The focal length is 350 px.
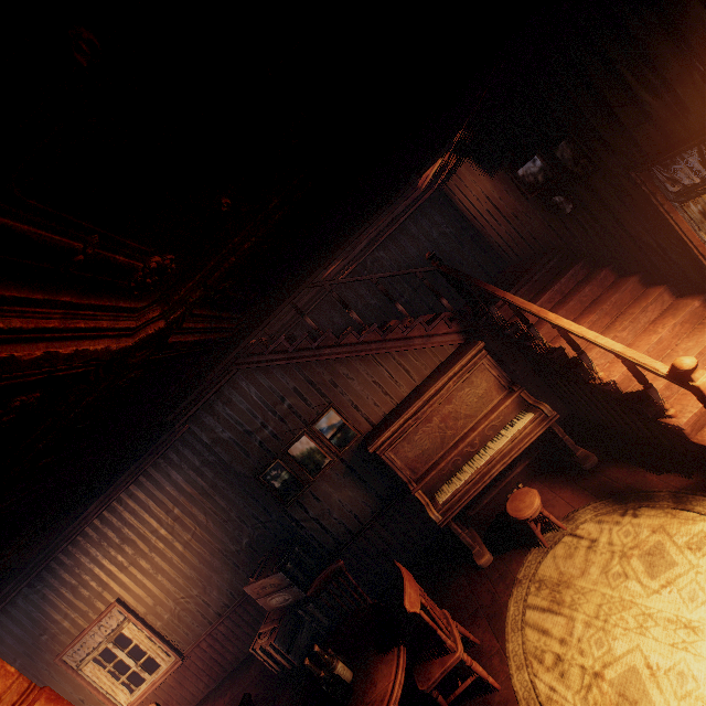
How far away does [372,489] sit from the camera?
516cm

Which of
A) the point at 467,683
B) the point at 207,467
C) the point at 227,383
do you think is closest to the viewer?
the point at 467,683

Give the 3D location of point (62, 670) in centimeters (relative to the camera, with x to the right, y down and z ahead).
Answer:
(-530, 578, 643)

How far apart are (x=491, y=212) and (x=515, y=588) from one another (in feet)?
16.1

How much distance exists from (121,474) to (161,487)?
68 centimetres

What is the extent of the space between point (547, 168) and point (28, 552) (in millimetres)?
8178

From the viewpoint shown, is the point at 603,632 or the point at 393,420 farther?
the point at 393,420

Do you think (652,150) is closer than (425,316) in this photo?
Yes

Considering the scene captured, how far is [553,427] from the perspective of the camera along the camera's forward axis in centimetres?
420

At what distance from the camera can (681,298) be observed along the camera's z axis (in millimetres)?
3744

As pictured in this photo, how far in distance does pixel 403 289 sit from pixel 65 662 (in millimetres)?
9040

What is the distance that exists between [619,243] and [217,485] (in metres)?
6.92

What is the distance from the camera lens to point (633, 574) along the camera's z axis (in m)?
2.99

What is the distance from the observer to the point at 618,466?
390cm

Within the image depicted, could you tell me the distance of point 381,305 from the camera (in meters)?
6.25

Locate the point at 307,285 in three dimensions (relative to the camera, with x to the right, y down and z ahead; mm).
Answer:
(-597, -884, 4602)

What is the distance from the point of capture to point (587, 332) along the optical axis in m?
3.28

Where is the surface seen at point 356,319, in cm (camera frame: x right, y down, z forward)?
(5, -47, 490)

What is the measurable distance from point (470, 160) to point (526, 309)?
8.04 ft

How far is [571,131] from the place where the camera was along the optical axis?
11.1 feet

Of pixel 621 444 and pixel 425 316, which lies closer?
pixel 621 444

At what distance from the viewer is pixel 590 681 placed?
2.66 metres

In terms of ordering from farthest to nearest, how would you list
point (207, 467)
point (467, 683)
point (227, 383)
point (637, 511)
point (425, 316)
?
1. point (207, 467)
2. point (425, 316)
3. point (227, 383)
4. point (637, 511)
5. point (467, 683)
